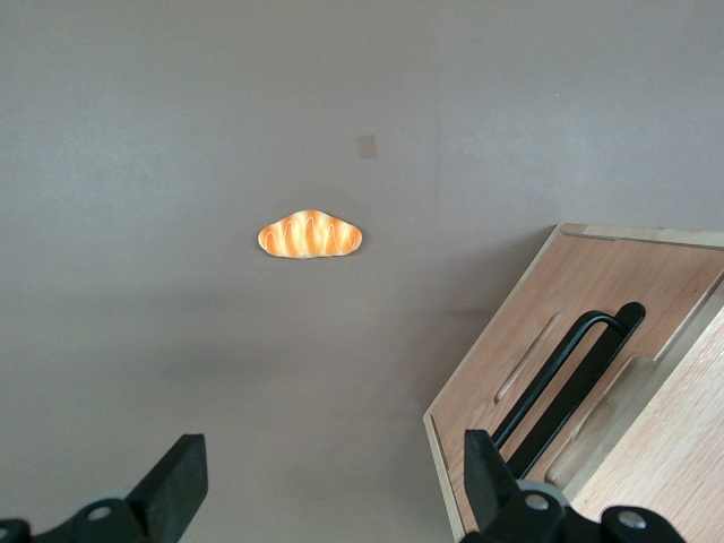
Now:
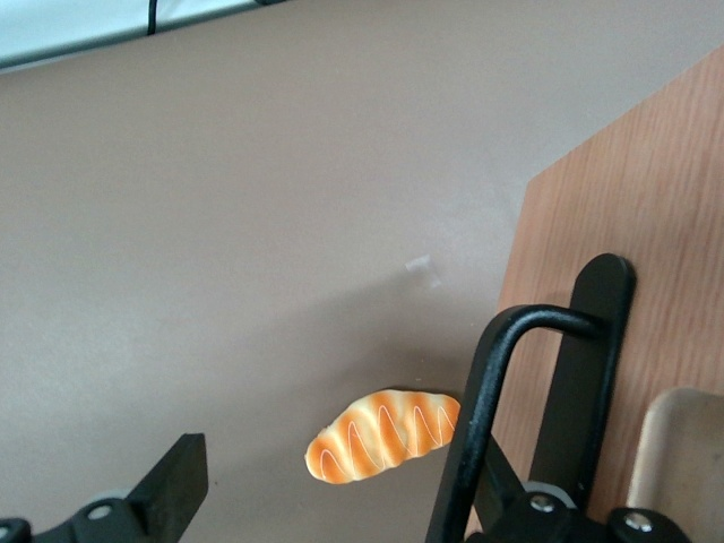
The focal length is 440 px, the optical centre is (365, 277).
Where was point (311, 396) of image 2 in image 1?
[273, 201]
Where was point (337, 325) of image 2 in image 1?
[301, 162]
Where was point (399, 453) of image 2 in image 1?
[314, 248]
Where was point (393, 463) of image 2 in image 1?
[309, 253]
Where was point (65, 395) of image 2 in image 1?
[126, 152]
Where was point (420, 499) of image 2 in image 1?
[320, 284]
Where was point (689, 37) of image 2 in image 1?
[618, 34]
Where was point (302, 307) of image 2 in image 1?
[283, 143]
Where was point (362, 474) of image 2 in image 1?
[289, 253]
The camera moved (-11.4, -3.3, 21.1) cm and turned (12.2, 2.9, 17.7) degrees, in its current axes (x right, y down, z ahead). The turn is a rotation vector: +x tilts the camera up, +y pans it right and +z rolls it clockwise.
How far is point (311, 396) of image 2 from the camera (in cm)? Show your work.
In image 1: (273, 201)
Lens distortion: small
Corrected for the turn = (273, 201) rotated by (-12.2, -2.9, -17.7) degrees = (246, 329)
Parallax in y = 329 - 396 = -67 px
Pixels from centre = 329 - 277 = 52 px
Depth = (focal length * move down - pixels from centre * move ahead) / parallax = (440 * (-3.3) - 52 * 21.1) / (-67) = (-1452 - 1097.2) / (-67) = -2549.2 / (-67) = 38.0 cm
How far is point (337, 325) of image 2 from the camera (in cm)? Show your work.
In image 1: (301, 162)
Lens distortion: small
Corrected for the turn = (301, 162) rotated by (-12.2, -2.9, -17.7) degrees = (263, 284)
Parallax in x = 263 - 337 = -74 px
Pixels from centre = 263 - 365 = -102 px
Depth = (focal length * move right - pixels from centre * move ahead) / parallax = (440 * (-11.4) - (-102) * 21.1) / (-74) = (-5016 - (-2152.2)) / (-74) = -2863.8 / (-74) = 38.7 cm
